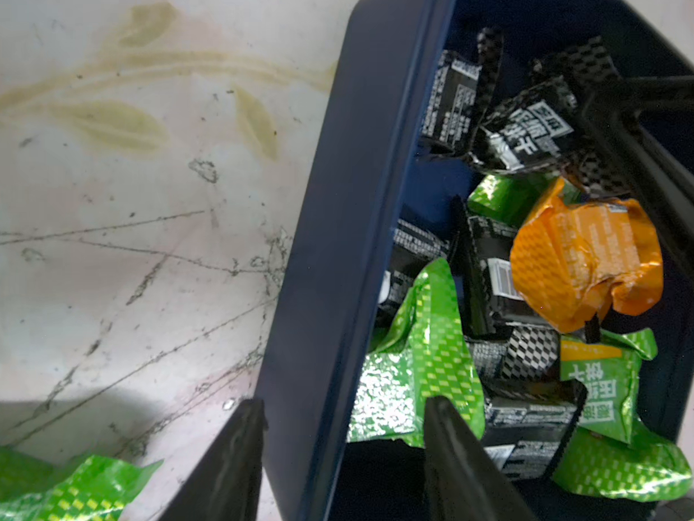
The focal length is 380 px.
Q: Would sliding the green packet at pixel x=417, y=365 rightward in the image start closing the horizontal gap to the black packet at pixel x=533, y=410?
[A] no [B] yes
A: [B] yes
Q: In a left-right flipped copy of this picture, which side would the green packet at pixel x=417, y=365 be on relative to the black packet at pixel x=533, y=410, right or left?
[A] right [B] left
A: [A] right
